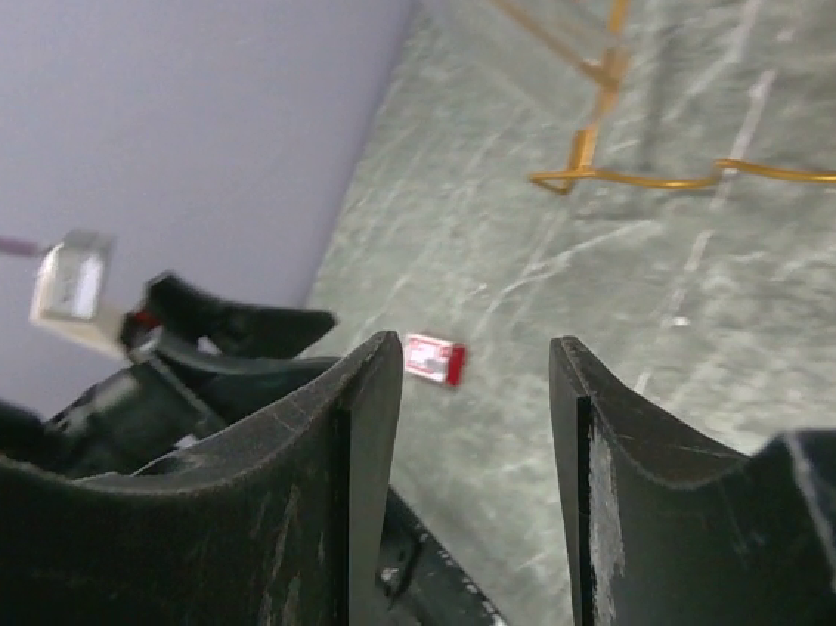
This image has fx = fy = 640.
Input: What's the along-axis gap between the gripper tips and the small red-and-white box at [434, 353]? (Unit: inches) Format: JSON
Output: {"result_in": 9.1}
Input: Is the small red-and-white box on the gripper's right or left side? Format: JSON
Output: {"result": "left"}
